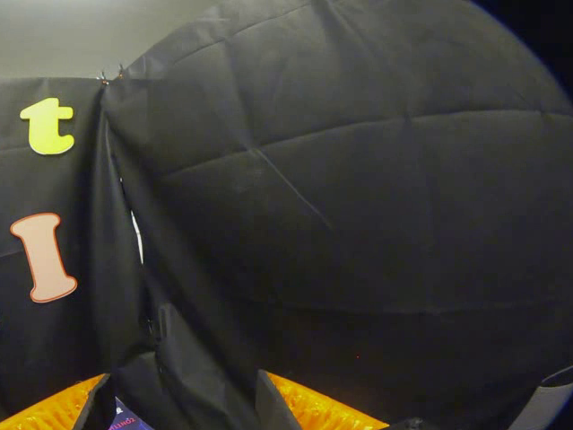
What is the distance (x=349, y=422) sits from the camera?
8.5cm

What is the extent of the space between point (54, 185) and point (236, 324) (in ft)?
2.534

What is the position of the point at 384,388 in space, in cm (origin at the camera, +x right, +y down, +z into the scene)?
(25.2, 39.1, 49.9)

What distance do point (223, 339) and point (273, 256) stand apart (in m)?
0.358

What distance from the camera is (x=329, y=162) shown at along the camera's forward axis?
508mm

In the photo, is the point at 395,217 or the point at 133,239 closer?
the point at 395,217

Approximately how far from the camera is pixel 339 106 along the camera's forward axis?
48.1 cm

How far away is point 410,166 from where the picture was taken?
0.443 m

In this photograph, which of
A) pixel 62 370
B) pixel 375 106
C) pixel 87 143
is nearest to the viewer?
pixel 375 106

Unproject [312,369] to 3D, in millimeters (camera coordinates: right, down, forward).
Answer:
(89, 394, 587)

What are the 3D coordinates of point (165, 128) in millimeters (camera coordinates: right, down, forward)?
(-310, -281, 714)

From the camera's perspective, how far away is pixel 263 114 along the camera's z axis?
1.835ft

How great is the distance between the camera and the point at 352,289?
1.700ft

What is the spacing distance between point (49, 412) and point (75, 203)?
0.949 m

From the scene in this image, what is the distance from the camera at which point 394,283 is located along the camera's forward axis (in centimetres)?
47.9

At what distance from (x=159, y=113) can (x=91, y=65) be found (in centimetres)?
64.9

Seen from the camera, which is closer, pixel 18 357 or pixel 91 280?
pixel 18 357

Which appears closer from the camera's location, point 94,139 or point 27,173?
point 27,173

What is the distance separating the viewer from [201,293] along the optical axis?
0.751 m

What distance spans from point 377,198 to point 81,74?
1.225m

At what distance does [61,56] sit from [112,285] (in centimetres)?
114.7

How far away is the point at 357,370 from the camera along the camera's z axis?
0.529 m

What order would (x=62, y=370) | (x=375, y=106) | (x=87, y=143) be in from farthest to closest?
(x=87, y=143), (x=62, y=370), (x=375, y=106)
